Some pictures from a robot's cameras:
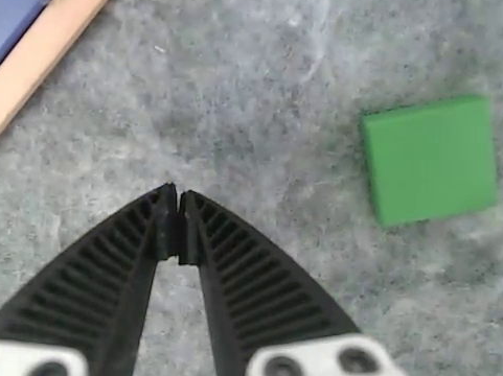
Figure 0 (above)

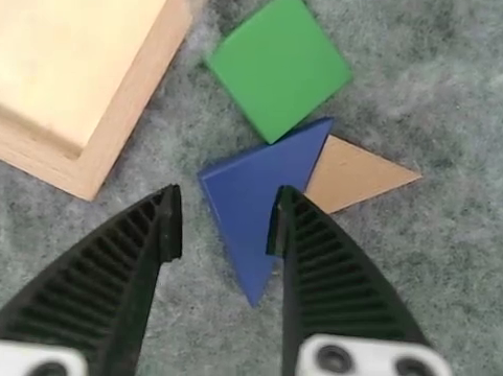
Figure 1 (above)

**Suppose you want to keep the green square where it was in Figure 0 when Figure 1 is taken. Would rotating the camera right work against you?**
Yes.

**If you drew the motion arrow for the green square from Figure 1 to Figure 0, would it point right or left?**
Right.

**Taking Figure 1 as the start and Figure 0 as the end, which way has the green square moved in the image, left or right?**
Right.

